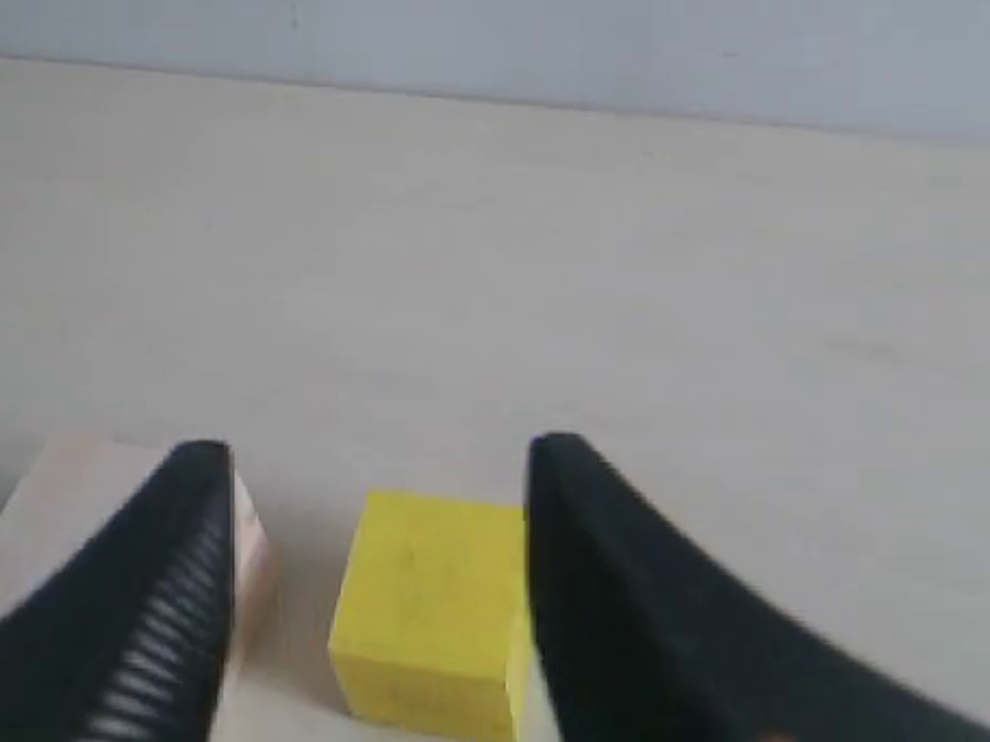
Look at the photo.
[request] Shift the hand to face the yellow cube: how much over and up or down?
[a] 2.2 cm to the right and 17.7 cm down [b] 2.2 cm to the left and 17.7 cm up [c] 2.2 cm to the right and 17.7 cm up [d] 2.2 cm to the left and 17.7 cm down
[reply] [a] 2.2 cm to the right and 17.7 cm down
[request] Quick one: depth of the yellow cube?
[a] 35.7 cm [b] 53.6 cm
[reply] [a] 35.7 cm
